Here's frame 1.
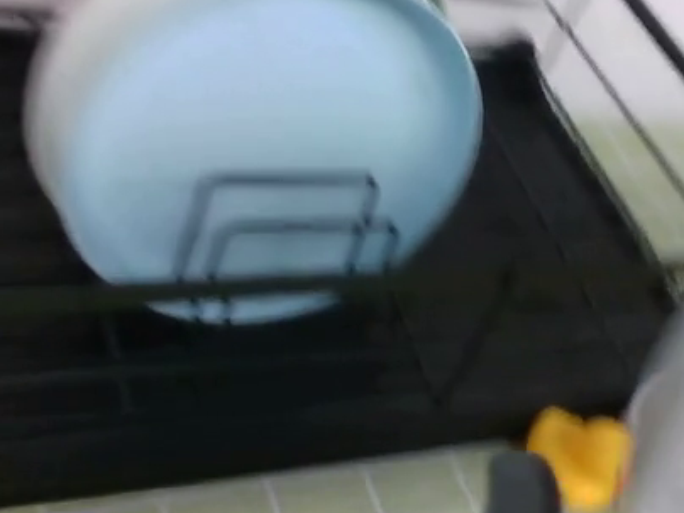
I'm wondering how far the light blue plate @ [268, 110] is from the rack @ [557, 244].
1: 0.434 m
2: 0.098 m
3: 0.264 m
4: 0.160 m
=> 3
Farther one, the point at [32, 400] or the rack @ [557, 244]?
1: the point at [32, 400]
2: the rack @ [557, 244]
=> 2
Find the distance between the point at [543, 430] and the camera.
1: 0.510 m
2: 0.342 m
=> 1
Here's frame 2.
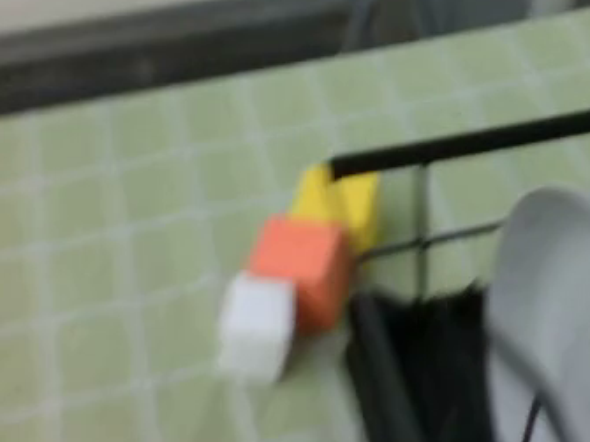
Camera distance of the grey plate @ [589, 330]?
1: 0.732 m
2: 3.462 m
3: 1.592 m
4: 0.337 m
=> 4
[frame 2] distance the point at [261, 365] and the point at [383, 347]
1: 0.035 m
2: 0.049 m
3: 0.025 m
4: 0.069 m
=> 4
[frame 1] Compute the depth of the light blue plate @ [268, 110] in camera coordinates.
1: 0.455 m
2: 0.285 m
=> 1
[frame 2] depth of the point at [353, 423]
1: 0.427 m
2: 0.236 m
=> 1
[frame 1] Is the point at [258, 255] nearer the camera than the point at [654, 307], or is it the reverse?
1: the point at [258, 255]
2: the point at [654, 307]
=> 1
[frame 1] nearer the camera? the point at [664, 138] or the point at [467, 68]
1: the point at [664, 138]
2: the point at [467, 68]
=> 2
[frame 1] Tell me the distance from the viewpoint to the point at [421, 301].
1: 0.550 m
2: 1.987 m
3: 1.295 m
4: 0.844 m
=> 1
